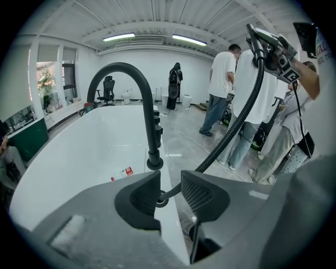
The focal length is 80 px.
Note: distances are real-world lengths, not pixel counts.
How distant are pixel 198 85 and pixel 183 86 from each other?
793mm

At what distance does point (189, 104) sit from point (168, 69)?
1918mm

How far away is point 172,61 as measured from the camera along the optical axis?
277.9cm

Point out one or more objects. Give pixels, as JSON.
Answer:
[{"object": "hose", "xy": [236, 121]}]

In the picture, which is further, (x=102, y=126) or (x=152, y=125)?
(x=102, y=126)

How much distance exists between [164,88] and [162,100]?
616 millimetres

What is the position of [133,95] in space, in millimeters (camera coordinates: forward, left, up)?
(3327, 1633, 1710)

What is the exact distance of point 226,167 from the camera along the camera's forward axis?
867mm

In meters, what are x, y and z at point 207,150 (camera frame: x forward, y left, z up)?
(1.157, -0.608, -0.295)

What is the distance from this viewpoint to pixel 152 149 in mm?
218

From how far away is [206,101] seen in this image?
12.946 ft

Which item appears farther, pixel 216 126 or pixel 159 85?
pixel 159 85

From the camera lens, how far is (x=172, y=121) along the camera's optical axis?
6.516 ft

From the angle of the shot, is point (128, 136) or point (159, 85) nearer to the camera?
point (128, 136)

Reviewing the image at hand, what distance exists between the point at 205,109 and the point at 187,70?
1.98 m

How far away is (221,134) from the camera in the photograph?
1.63 m

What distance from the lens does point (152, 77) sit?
3082 mm

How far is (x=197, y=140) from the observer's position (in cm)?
136.8
